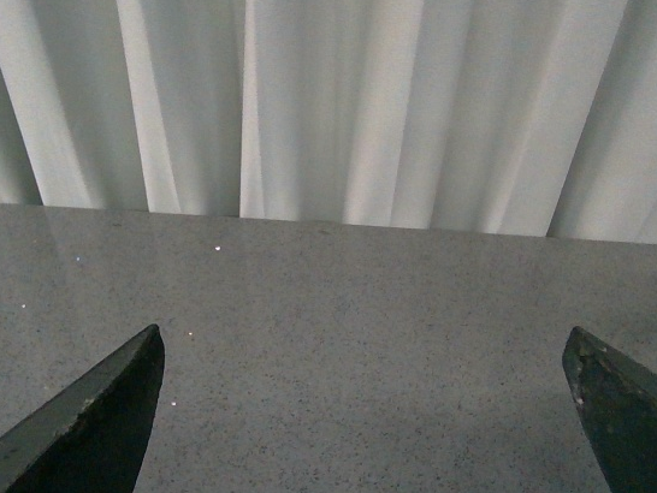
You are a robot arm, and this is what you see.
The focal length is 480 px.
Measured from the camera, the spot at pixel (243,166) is 652 mm away.
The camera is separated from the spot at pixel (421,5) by 510 mm.
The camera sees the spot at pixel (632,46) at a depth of 554 mm.
